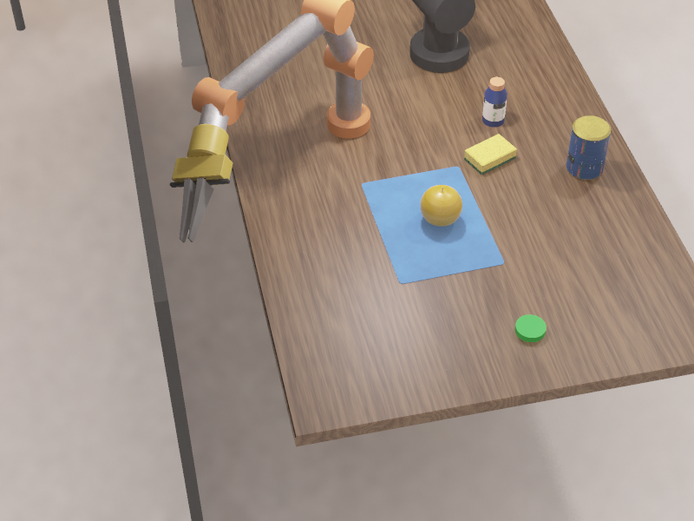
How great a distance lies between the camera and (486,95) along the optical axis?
101.34 inches

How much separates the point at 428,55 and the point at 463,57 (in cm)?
7.8

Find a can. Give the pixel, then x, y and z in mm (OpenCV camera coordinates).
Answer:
[588,148], at (467, -217, 2439)

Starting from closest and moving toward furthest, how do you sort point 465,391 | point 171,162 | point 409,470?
point 465,391 → point 409,470 → point 171,162

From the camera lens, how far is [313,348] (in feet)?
7.244

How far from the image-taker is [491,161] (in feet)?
8.219

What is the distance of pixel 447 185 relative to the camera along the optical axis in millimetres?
2493

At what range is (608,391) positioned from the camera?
295.0 cm

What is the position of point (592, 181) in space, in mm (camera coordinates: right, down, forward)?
(488, -158, 2502)

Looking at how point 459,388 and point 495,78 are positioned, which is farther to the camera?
point 495,78

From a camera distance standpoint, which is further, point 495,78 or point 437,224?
point 495,78

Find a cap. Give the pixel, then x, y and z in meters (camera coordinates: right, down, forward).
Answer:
[530,328], at (0.323, 0.120, 2.222)

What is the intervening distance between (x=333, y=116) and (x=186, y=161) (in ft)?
1.302

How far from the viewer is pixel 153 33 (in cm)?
391.6

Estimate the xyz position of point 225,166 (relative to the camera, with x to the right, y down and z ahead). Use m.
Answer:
(-0.221, -0.171, 2.286)

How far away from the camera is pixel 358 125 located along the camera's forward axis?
2.571 m

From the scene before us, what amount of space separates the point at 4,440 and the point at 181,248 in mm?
697

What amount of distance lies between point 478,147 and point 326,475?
810 mm

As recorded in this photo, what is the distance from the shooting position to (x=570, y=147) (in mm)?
2479
